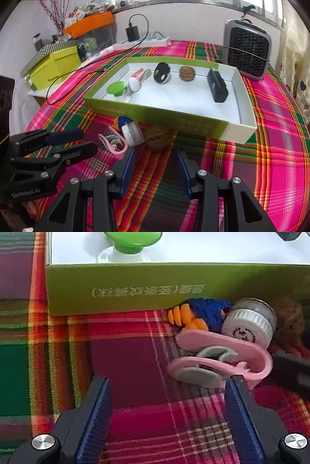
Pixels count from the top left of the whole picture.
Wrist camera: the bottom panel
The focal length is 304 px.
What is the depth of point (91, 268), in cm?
12.8
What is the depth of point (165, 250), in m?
0.203
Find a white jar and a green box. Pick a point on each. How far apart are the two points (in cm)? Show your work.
White jar: pixel (249, 318), depth ~ 14.8 cm
Green box: pixel (197, 286), depth ~ 15.8 cm
Gap in the image plane ~ 3.0 cm
Depth gap = 15.8 - 14.8 = 1.0 cm
Total distance = sqrt(gap in the image plane**2 + depth gap**2) = sqrt(3.0**2 + 1.0**2) = 3.2 cm
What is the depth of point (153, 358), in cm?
14.9
